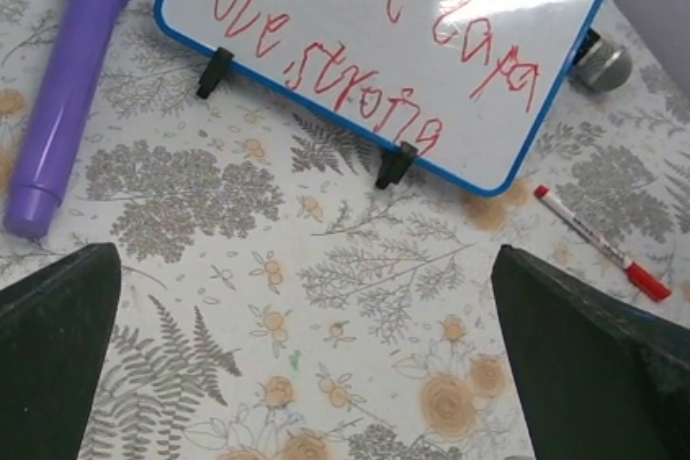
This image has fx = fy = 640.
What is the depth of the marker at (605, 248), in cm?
53.7
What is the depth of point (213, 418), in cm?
35.9
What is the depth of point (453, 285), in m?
0.47
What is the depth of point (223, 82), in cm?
48.6
